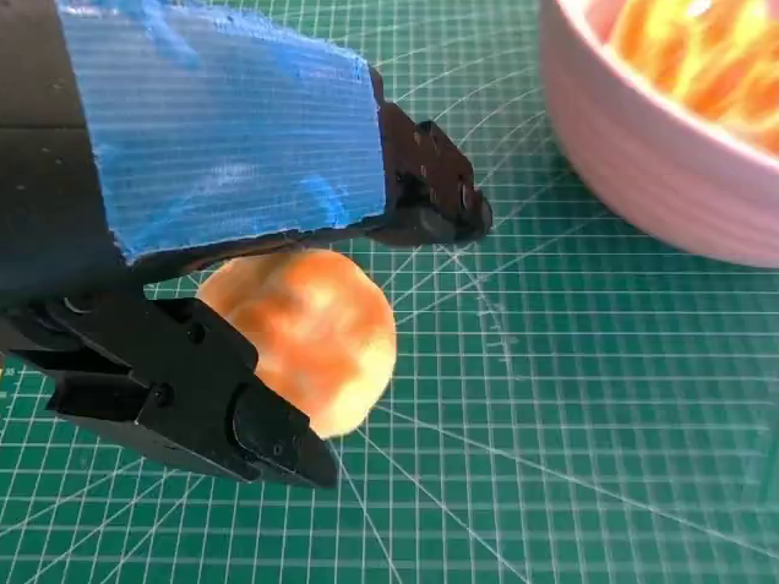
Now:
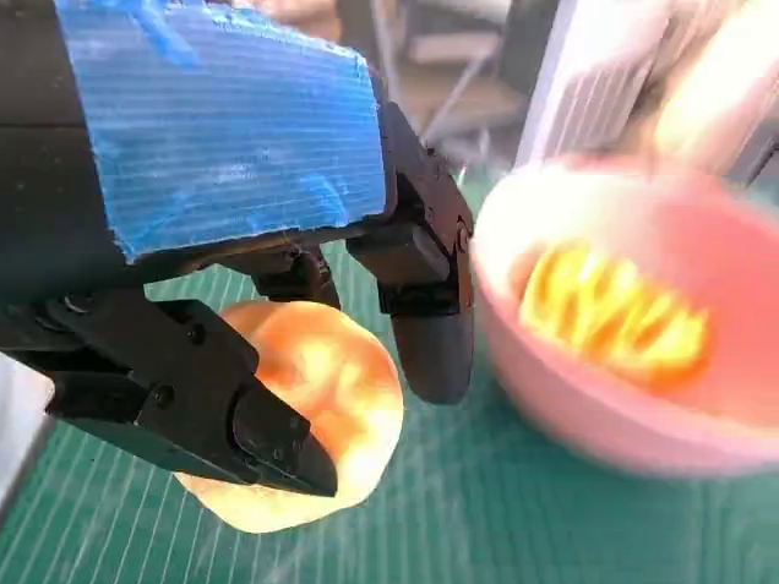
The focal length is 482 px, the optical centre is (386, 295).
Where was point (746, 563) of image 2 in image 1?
out of view
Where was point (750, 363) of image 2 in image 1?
out of view
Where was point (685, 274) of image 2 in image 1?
out of view
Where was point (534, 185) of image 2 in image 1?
out of view
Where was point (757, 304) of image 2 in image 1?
out of view
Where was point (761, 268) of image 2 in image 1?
out of view
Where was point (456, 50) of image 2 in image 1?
out of view
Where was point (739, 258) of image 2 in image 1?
out of view
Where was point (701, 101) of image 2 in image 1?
out of view
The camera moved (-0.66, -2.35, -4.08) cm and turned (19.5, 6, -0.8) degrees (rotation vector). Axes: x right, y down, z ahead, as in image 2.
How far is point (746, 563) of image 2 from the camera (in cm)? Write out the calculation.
Same point in image 1: out of view, so can't triangulate
Depth ≈ 22.4 cm
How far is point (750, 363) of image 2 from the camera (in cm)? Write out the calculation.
Same point in image 1: out of view, so can't triangulate
Depth ≈ 26.6 cm
